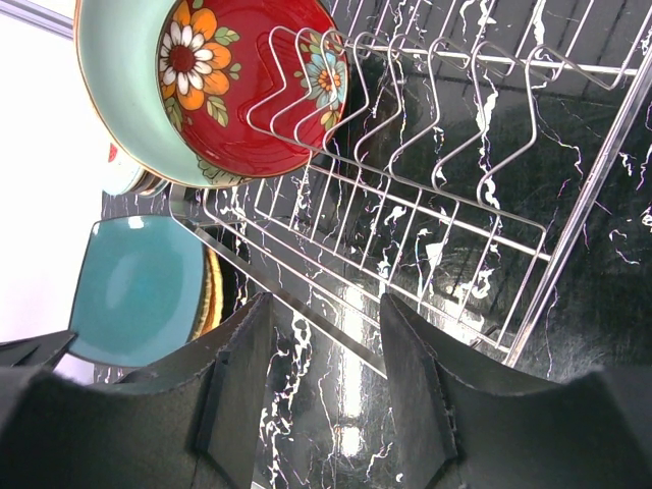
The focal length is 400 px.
Query: Say how much deeper the point at (126, 305) sits than the point at (599, 60). Answer in inches.
Result: 9.2
Query: the depth at the point at (278, 192)? Answer in inches.
Result: 16.9
Query: closer one? the point at (424, 342) / the point at (457, 218)
Result: point at (424, 342)
Query: If I drew a straight line from the point at (278, 192) to the point at (599, 60), how long would it be? Answer in inches.
Result: 11.6
